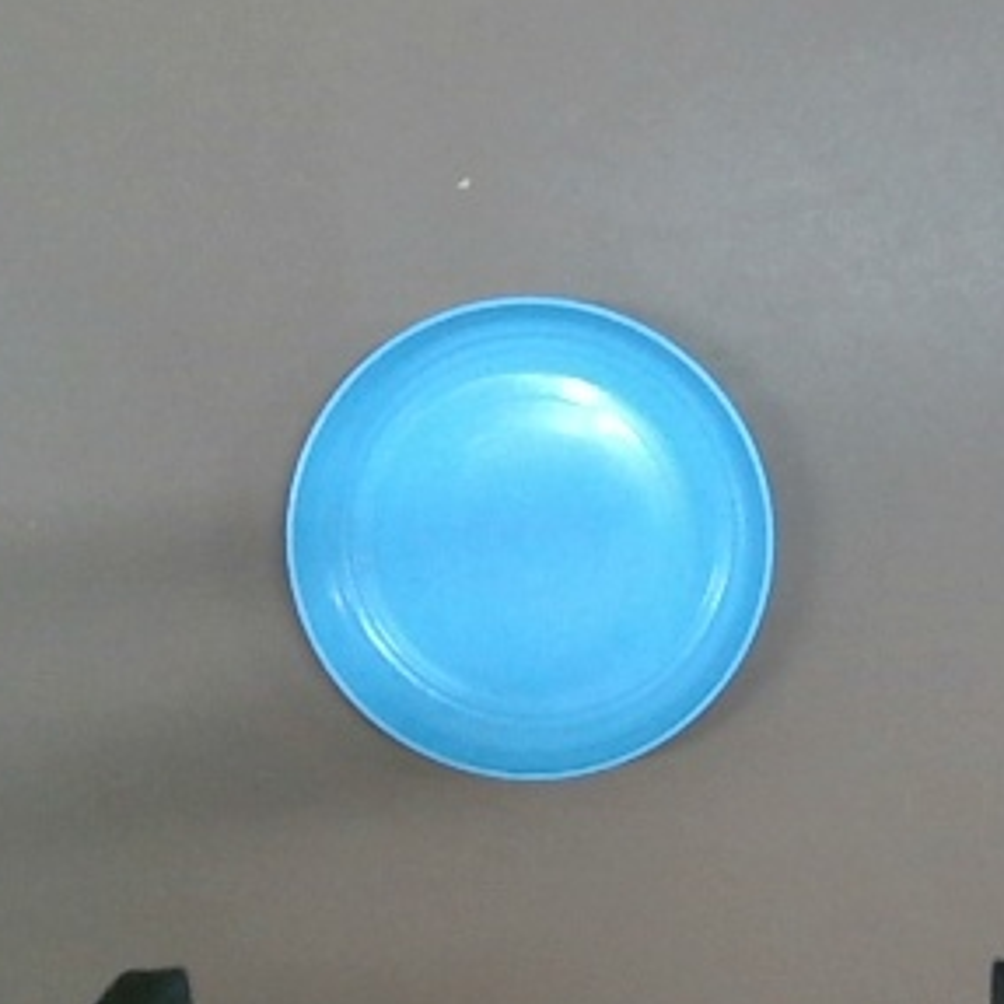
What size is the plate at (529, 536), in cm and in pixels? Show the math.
Actual span ≈ 19.9 cm
Opposite edges: (285, 538), (774, 538)
Apparent span = 774 - 285 = 489 px
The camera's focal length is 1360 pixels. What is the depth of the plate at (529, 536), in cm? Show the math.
Depth = focal length · actual span / apparent span = 1360 · 19.9 / 489 = 55.3 cm
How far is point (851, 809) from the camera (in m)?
0.58
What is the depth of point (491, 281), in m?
0.56
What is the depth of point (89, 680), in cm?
57.4
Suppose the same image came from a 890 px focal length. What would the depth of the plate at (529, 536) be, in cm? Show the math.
Depth = focal length · actual span / apparent span = 890 · 19.9 / 489 = 36.2 cm
